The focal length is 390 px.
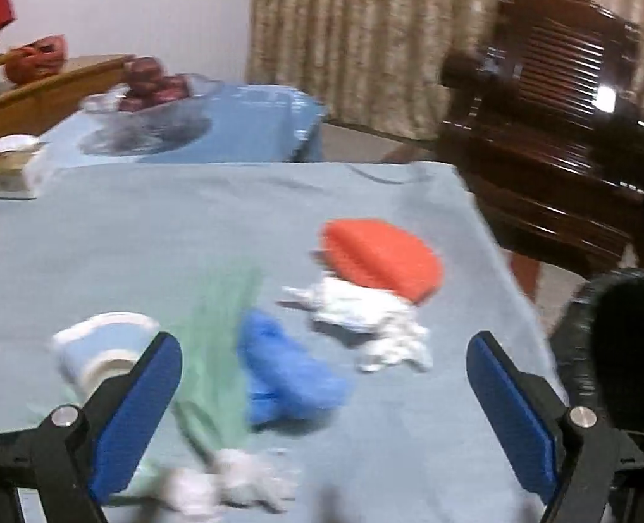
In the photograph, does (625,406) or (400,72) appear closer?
(625,406)

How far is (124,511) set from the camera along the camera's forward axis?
0.18m

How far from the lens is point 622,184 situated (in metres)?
0.97

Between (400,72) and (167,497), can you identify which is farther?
(400,72)

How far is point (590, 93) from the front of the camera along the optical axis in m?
1.30

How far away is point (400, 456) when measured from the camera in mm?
222

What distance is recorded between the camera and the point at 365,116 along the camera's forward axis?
2.22 m

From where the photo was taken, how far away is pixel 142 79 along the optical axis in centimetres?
56.1

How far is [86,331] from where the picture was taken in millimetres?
239

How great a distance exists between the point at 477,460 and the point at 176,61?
2.25 meters

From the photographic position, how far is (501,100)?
151.6 centimetres

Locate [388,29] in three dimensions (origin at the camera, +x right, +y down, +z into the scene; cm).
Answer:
(37.2, -128.5, 186.9)

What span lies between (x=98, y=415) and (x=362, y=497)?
183 millimetres

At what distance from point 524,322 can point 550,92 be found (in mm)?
1609

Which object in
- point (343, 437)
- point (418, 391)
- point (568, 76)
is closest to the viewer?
point (343, 437)

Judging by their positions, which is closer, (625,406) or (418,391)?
(418,391)

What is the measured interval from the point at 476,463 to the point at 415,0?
2.18 metres

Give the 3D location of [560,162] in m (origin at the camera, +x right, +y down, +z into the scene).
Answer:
(0.795, -0.317, 1.094)

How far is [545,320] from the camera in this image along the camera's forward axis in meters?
1.01

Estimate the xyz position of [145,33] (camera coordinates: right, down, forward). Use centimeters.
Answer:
(-91.3, -115.0, 159.8)

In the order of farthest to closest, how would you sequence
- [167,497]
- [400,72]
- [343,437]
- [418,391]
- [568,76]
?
[400,72] → [568,76] → [418,391] → [343,437] → [167,497]

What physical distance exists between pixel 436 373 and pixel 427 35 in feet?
6.75

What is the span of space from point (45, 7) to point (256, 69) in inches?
60.76
